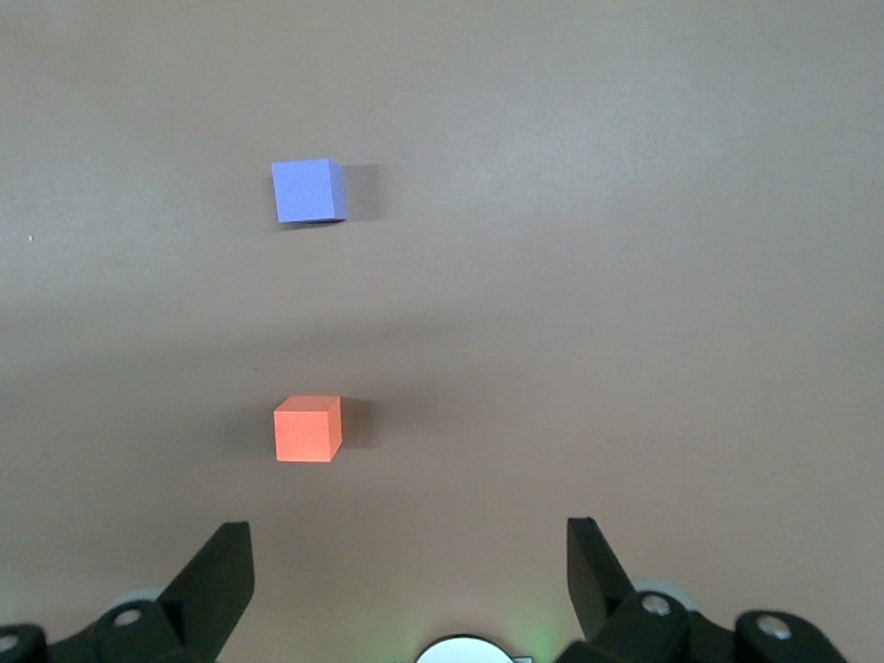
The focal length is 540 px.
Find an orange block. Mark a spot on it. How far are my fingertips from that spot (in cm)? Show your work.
Where the fingertips would meet: pixel (410, 528), depth ≈ 16.4 cm
Orange block: pixel (305, 420), depth ≈ 59.9 cm
Ahead = object depth - fingertip depth = 59.9 - 16.4 = 43.5 cm
Right of the fingertips ≈ -14.6 cm
Down from the fingertips ≈ 3.8 cm
Distance = √(ahead² + right² + down²) = √(43.5² + (-14.6)² + 3.8²) = 46.0 cm
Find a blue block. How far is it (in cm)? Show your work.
Position in the image: (308, 187)
Edge pixels: (306, 160), (312, 222)
Size in pixels = √((312 - 306)² + (222 - 160)²) = 62 px
Physical size ≈ 6.3 cm
Depth = focal length × physical size / size in pixels = 540 × 6.3 / 62 = 54.9 cm
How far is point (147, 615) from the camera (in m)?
0.104
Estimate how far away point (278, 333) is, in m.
0.642
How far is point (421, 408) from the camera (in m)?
0.652
